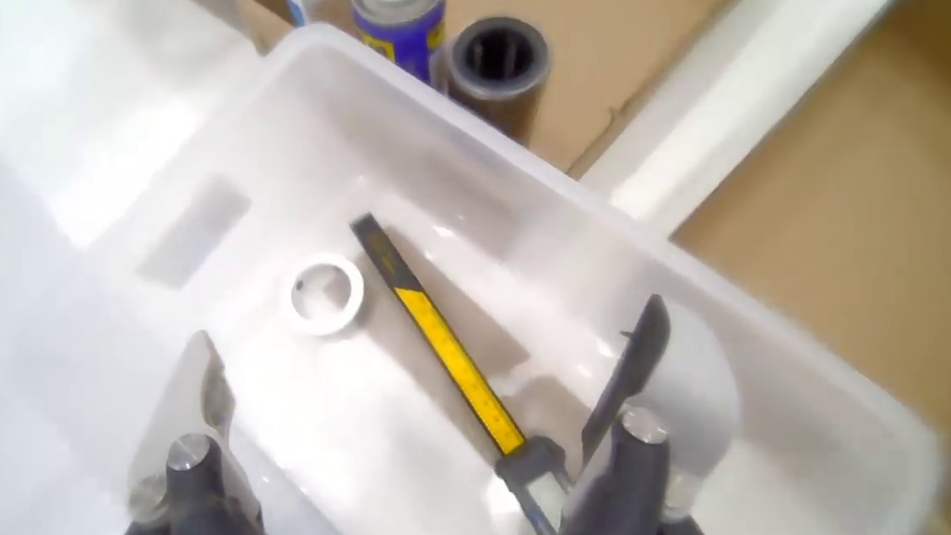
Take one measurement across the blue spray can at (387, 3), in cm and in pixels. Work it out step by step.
Actual span ≈ 4.3 cm
Edges: (351, 2), (445, 5)
Apparent span = √((445 − 351)² + (5 − 2)²) = 94 px
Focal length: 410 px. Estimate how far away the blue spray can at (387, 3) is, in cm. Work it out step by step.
Depth = focal length × actual span / apparent span = 410 × 4.3 / 94 = 18.8 cm
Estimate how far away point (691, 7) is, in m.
0.27
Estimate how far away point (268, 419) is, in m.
0.24
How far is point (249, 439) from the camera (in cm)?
23.6
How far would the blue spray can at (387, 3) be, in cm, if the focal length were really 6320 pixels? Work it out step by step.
Depth = focal length × actual span / apparent span = 6320 × 4.3 / 94 = 289.1 cm
